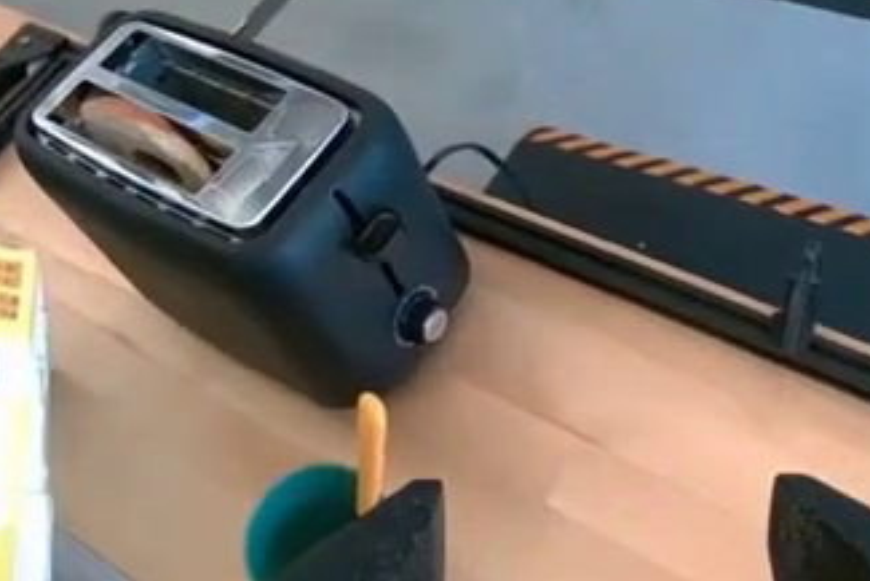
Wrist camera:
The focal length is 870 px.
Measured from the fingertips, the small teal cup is 38 cm away.
